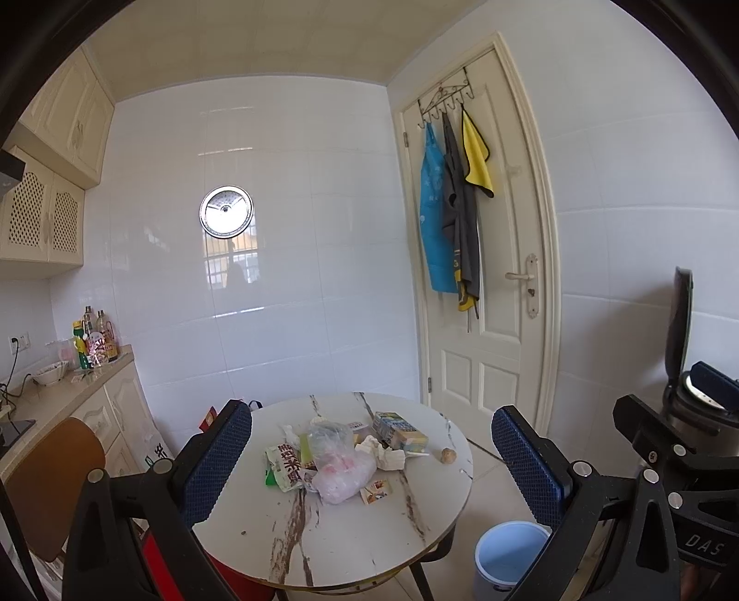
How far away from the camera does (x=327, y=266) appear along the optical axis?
54.73 inches

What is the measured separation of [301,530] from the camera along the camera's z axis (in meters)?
0.292

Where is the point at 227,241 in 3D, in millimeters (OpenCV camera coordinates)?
(-647, -365, 1167)

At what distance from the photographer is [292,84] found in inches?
44.74

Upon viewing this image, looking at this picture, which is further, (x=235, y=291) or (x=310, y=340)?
(x=310, y=340)

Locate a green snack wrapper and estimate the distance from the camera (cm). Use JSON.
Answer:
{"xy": [284, 467], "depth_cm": 42.7}

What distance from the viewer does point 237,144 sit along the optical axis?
109.7 cm

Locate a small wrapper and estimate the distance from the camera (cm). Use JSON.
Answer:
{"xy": [375, 491], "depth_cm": 36.5}

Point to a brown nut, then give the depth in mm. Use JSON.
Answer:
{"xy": [448, 456], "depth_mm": 409}

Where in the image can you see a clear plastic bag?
(342, 467)

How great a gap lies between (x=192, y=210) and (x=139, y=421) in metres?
0.962

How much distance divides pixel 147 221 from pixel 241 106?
0.728 metres

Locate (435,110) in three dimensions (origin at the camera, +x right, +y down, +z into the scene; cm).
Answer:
(30.1, -100.3, 109.7)

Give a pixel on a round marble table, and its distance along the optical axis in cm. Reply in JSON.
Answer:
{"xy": [351, 546], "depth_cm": 26.5}

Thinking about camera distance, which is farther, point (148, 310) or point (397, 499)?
point (148, 310)

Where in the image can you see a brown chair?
[44,481]

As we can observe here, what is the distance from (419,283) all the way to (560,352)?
0.880m

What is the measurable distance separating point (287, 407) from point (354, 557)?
17.69 inches

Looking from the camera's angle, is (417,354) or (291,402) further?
(417,354)

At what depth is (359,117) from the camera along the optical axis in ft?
4.357

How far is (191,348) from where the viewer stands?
3.780 feet

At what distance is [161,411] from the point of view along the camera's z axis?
1.096m

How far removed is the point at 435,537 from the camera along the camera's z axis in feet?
0.855
